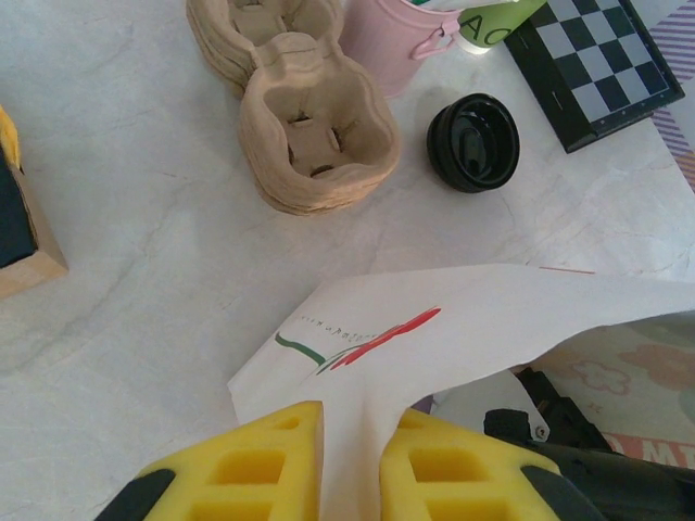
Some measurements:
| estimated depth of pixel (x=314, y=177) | 324mm. |
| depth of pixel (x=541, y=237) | 450mm. |
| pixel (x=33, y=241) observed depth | 251mm. |
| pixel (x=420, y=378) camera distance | 83mm. |
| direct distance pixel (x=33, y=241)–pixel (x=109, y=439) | 140mm. |
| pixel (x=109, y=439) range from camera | 287mm. |
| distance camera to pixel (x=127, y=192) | 328mm. |
